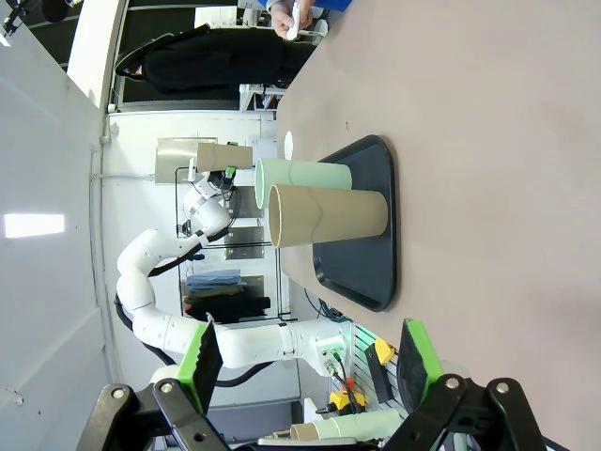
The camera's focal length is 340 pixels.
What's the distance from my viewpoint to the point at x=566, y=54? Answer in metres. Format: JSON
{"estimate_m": 0.179}
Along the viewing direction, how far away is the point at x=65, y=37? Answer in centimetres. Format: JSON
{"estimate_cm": 311.9}
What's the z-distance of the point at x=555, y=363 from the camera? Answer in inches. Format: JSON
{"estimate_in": 8.3}
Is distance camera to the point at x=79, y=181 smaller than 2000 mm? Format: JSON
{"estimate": false}
